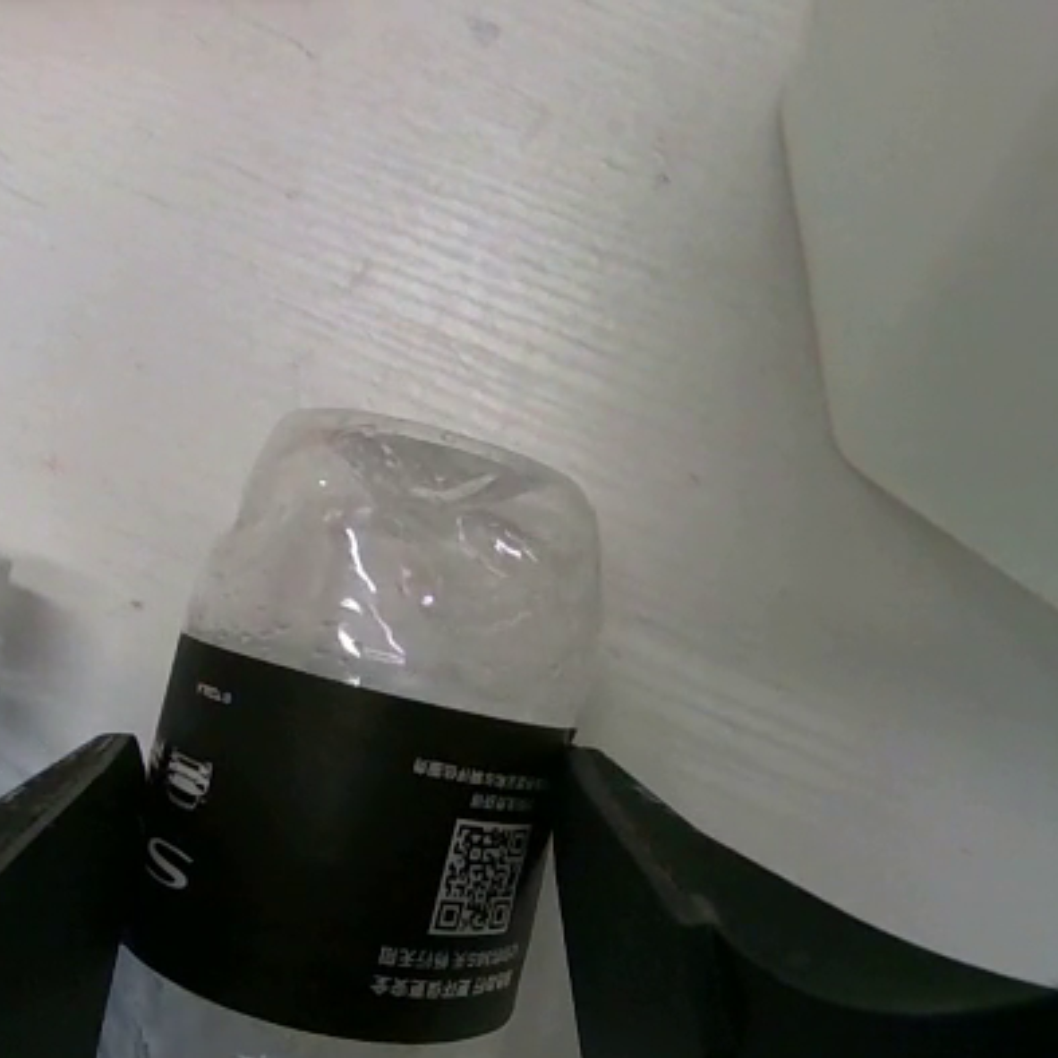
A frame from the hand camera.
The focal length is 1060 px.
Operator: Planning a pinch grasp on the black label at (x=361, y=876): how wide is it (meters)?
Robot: 0.054m
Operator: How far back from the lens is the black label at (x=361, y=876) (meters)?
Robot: 0.128m
